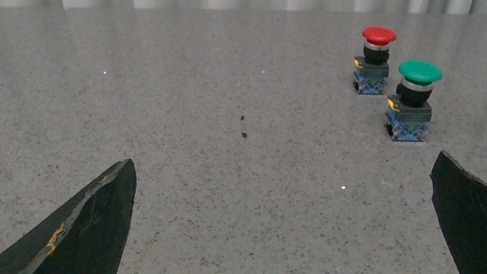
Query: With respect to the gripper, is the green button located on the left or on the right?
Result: right
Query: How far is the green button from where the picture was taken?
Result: about 32.4 centimeters
